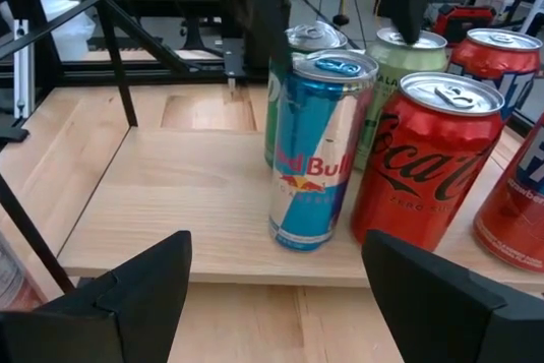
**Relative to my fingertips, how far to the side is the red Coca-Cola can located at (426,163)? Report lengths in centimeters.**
Right by 8.8cm

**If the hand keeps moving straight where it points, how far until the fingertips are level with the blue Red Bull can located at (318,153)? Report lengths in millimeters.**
About 91mm

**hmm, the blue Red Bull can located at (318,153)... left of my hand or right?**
Right

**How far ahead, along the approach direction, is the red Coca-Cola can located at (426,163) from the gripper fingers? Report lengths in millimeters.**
About 81mm

